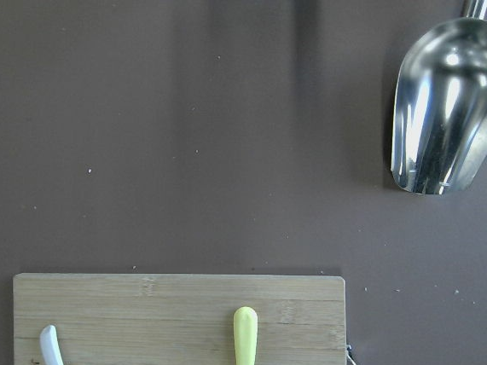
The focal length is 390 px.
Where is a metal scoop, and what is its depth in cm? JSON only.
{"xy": [440, 104], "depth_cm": 34.4}
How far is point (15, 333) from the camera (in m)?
0.40
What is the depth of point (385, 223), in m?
0.37
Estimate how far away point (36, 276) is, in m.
0.40
